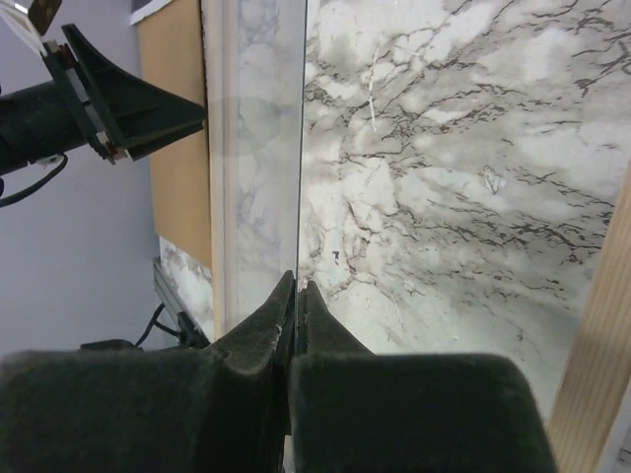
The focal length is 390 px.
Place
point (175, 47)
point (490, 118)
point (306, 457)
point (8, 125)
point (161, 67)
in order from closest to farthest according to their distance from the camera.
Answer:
point (306, 457) < point (490, 118) < point (8, 125) < point (175, 47) < point (161, 67)

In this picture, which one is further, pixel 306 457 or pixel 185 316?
pixel 185 316

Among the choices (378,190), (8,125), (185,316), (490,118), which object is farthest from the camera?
(185,316)

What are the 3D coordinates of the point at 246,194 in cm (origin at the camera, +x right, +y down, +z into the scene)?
(-6.5, -4.0, 34.9)

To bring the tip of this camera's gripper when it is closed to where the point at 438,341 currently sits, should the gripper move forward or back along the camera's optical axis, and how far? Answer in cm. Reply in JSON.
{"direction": "forward", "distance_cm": 3.5}

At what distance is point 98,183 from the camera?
65.6 centimetres

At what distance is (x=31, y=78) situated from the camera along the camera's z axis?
56.8cm

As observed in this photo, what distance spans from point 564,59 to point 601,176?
0.133 feet

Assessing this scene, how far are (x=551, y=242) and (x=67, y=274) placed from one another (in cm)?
75.8

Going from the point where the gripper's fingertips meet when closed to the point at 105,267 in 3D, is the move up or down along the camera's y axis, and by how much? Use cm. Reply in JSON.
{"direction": "down", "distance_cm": 3.3}

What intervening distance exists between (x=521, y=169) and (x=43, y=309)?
78.8 cm

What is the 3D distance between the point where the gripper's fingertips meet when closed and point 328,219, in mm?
104

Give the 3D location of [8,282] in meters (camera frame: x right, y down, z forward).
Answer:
(-0.514, 0.071, 0.632)

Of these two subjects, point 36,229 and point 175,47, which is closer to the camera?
point 175,47

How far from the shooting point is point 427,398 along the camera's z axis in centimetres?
3.2

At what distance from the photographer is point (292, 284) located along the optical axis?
0.137m

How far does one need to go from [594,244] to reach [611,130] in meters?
0.036

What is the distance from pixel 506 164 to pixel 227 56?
0.288 m

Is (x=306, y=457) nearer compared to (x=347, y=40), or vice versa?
(x=306, y=457)

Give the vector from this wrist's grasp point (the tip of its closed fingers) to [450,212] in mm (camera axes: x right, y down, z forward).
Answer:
(64, -31, 21)

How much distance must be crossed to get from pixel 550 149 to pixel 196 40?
384 mm

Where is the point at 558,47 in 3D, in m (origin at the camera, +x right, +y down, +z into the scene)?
(0.079, -0.063, 0.126)

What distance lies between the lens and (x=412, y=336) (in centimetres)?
19.8

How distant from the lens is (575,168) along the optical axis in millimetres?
126

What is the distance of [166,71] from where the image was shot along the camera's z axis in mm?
514

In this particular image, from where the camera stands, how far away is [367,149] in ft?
0.686

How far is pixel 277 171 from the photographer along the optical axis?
0.970 ft
